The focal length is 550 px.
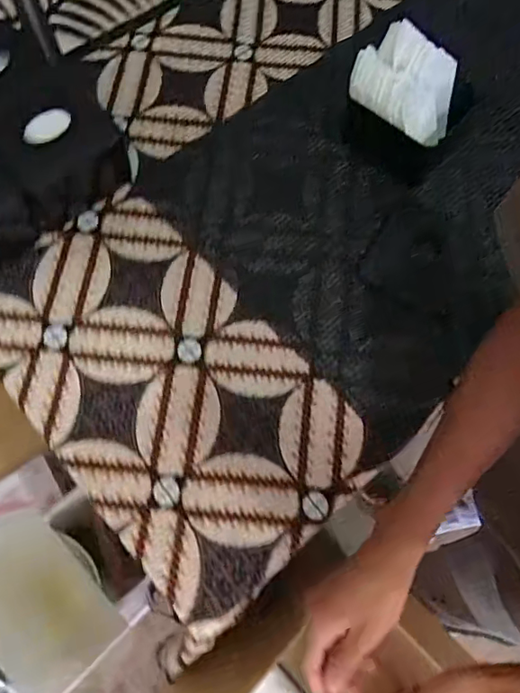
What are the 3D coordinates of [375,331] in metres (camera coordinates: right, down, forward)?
(0.127, -0.016, 0.600)

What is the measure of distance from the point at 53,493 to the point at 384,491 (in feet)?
2.17

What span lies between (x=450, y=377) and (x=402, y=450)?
0.304ft

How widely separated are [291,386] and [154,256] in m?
0.23

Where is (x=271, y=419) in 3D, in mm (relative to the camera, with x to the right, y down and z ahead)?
(12, 77, 575)

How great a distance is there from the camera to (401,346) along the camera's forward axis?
59.1 cm

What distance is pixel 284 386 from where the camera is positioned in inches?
23.07

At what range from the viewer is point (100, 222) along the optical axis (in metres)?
0.66

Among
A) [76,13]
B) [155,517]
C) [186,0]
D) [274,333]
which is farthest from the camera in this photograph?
[186,0]

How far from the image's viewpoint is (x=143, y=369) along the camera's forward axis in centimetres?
59.0

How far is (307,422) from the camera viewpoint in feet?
1.88

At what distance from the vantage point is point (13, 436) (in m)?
1.16

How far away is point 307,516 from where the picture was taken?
1.763 ft

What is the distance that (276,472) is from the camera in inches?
21.80

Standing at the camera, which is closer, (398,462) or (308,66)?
(398,462)

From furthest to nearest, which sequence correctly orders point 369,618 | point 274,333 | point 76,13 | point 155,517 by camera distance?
1. point 76,13
2. point 274,333
3. point 155,517
4. point 369,618

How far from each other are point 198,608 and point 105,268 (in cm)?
37.7

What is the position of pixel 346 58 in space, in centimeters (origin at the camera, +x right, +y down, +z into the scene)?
(11.8, -39.3, 74.4)

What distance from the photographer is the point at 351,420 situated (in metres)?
0.57

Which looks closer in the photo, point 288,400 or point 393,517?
point 393,517

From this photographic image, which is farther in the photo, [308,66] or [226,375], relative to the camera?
[308,66]

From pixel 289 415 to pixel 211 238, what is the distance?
233 mm

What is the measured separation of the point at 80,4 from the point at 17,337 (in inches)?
17.97
